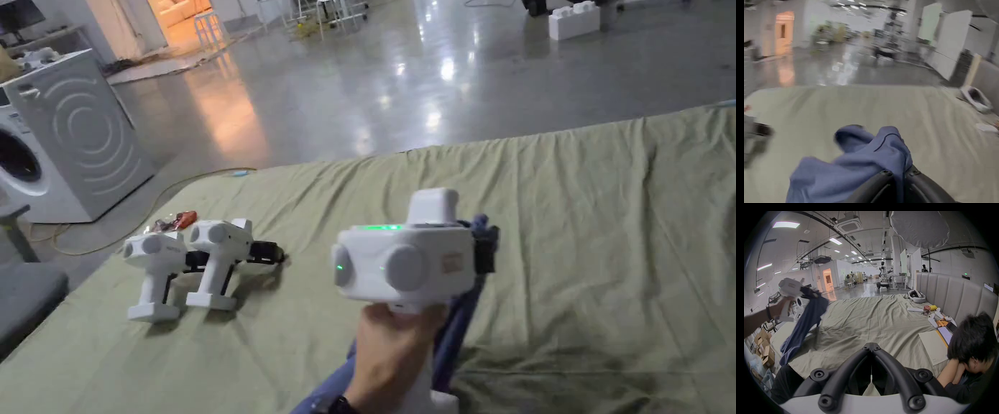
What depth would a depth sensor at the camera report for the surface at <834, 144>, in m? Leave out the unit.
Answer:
0.43
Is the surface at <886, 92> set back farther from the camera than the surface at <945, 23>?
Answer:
No
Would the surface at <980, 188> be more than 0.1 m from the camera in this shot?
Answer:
Yes
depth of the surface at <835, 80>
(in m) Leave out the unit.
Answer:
2.36
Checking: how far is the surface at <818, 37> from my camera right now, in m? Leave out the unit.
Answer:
5.55
